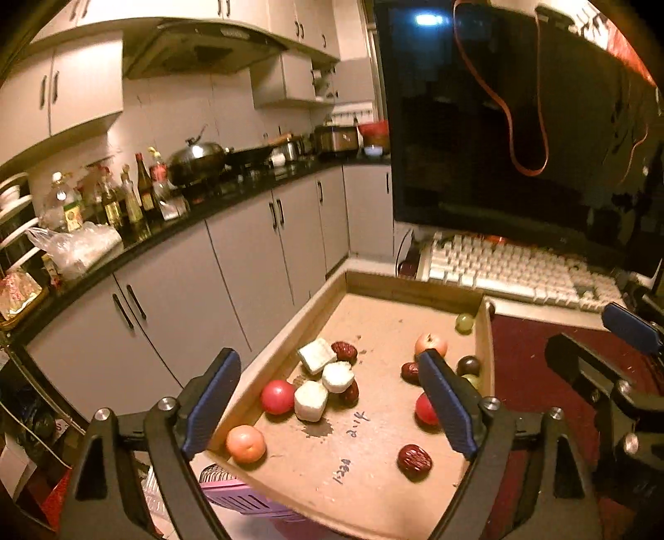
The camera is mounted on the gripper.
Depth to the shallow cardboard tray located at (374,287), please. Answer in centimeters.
36 cm

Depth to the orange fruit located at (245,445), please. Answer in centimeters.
16 cm

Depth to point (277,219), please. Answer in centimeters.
116 cm

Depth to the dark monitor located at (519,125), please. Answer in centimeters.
27 cm

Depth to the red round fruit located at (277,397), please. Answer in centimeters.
21 cm

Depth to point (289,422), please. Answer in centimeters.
21 cm

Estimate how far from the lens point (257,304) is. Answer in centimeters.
114 cm

